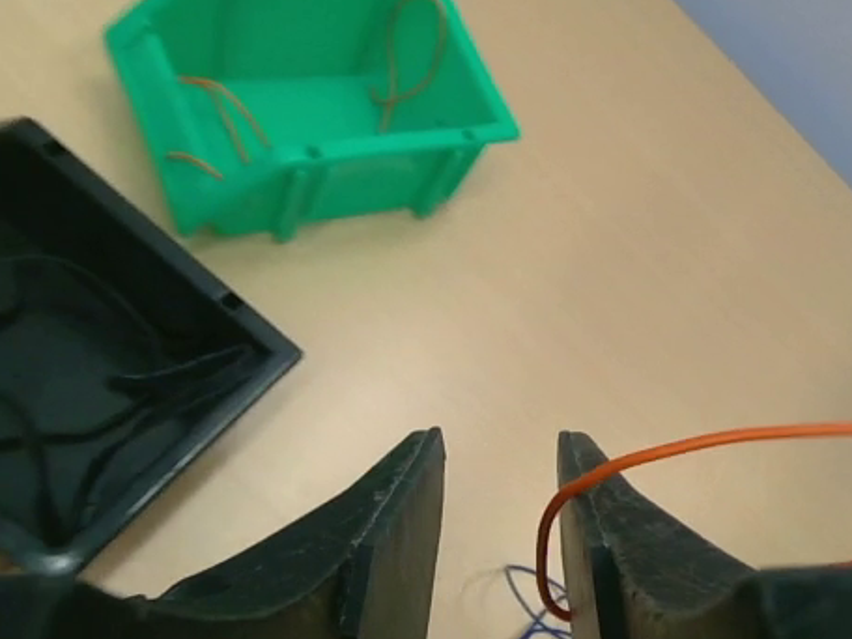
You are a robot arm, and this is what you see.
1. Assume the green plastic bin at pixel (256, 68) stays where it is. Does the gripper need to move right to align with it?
No
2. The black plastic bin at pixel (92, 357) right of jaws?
No
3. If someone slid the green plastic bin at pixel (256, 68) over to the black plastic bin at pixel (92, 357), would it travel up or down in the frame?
Down
